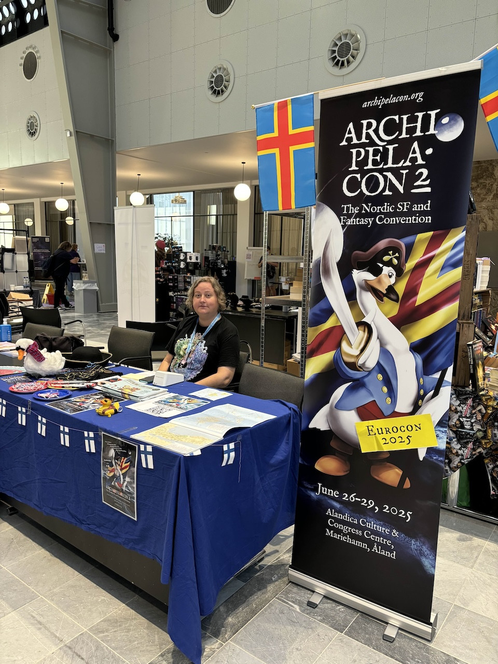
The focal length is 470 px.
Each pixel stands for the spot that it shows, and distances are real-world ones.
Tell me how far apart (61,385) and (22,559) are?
858 mm

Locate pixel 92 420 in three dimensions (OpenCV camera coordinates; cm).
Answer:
(-65, 37, 197)

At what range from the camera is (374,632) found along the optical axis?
1907 mm

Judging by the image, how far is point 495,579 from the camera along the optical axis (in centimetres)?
228

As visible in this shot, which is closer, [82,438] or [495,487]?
[82,438]

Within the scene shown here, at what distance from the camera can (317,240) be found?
2016mm

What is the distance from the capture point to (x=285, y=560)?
2.37 m

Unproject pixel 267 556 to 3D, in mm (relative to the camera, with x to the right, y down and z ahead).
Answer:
(96, 1139, 2391)

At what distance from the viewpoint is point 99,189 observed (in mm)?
10234

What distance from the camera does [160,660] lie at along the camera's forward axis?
1.72 meters

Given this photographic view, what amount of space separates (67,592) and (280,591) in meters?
0.94

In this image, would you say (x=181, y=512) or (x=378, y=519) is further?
(x=378, y=519)

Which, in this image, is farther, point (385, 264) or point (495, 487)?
point (495, 487)

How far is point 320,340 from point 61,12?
33.1 ft

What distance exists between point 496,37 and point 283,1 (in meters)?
3.23

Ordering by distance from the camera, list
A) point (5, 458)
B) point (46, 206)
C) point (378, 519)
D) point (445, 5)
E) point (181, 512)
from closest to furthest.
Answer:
point (181, 512) → point (378, 519) → point (5, 458) → point (445, 5) → point (46, 206)

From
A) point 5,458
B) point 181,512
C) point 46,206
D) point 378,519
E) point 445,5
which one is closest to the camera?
point 181,512

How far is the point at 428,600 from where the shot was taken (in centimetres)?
186

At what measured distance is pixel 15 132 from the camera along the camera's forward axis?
11742 millimetres

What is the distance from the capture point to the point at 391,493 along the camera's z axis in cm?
191

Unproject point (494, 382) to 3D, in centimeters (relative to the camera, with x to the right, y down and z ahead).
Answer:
(151, 31, 291)

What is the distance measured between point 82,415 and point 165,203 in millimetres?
15430

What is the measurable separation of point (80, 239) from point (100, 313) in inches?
386
